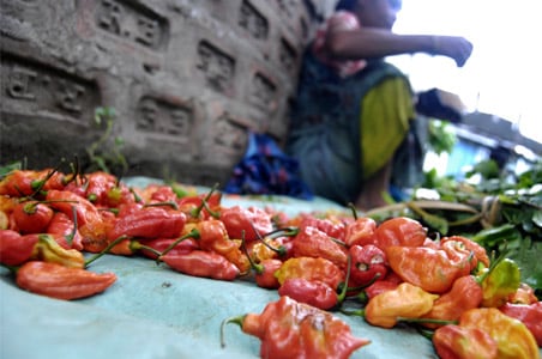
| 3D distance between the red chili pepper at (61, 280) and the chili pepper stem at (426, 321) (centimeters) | 21.8 |
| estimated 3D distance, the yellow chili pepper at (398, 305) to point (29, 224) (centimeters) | 24.5 |
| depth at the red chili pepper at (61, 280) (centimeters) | 31.6 |
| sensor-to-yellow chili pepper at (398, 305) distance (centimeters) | 33.0 |
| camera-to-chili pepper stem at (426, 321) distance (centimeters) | 32.6 |
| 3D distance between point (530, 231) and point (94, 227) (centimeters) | 36.9 |
